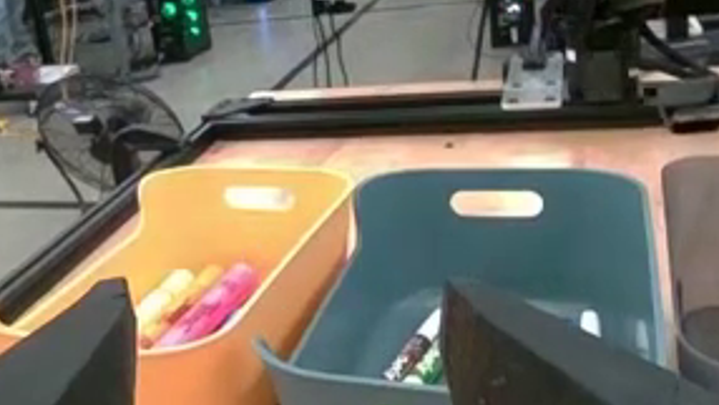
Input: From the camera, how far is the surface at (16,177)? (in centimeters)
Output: 309 centimeters
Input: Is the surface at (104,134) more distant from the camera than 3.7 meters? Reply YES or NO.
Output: NO
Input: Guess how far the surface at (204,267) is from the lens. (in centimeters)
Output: 52 centimeters
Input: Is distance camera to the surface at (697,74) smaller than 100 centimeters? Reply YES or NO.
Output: YES
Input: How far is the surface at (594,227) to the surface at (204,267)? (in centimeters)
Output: 23 centimeters
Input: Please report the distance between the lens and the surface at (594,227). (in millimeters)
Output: 483 millimeters
